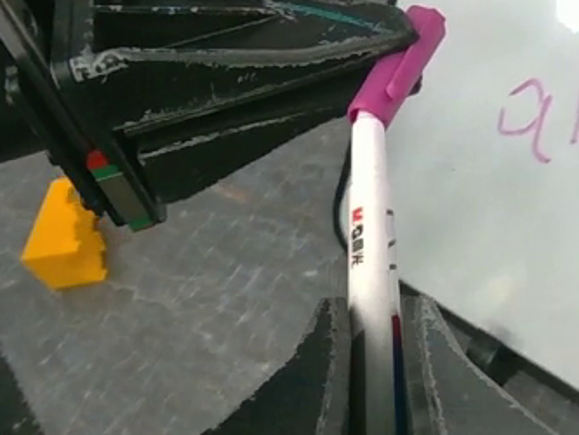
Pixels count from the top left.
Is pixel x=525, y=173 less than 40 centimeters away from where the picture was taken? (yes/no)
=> yes
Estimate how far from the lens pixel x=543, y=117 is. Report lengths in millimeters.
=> 295 millimeters
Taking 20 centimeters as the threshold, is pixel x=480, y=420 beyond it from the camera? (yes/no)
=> no
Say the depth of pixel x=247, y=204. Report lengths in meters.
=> 0.469 meters
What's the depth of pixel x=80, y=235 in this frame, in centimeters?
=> 46.9 centimeters
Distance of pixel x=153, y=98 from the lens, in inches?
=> 7.4 inches
